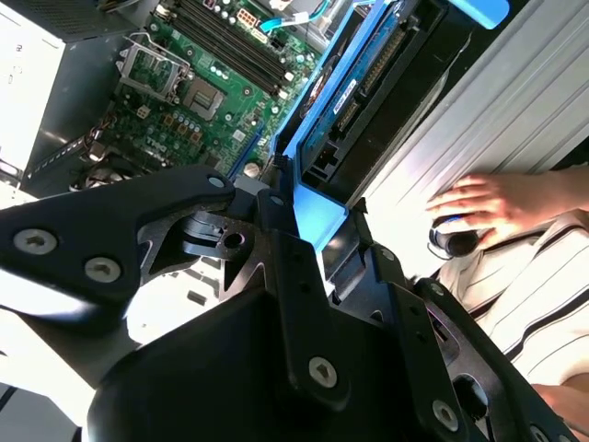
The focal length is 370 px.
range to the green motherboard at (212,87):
0.422 m.
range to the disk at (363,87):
0.132 m.
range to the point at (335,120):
0.139 m.
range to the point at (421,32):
0.121 m.
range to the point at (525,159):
0.479 m.
